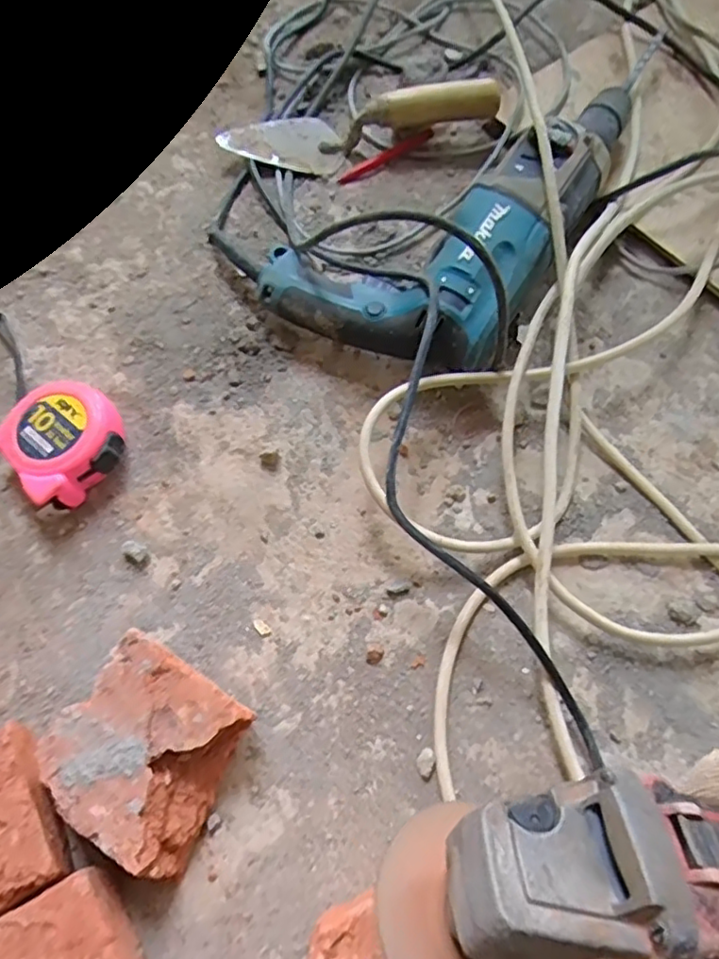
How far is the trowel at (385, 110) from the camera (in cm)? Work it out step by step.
Edge pixels: (227, 152), (500, 86)
Real size ≈ 27.7 cm
Size in the image = √((500 − 227)² + (152 − 86)²) = 281 px
Focal length ≈ 630 px
Distance from the camera = focal length × real size / size in the image = 630 × 27.7 / 281 = 62.1 cm
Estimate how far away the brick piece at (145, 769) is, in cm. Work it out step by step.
Edge pixels: (206, 677), (84, 838)
Real size ≈ 13.0 cm
Size in the image = √((206 − 84)² + (838 − 677)²) = 202 px
Distance from the camera = focal length × real size / size in the image = 630 × 13.0 / 202 = 40.5 cm
